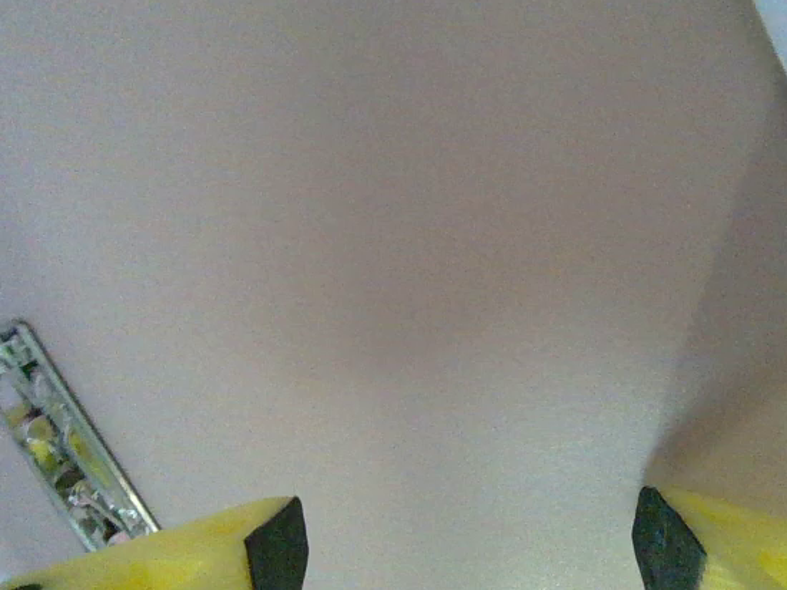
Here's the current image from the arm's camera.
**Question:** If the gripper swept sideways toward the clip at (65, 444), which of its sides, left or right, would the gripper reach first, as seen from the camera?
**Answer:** Right.

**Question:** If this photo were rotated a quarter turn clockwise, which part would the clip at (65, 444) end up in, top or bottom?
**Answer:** Top.

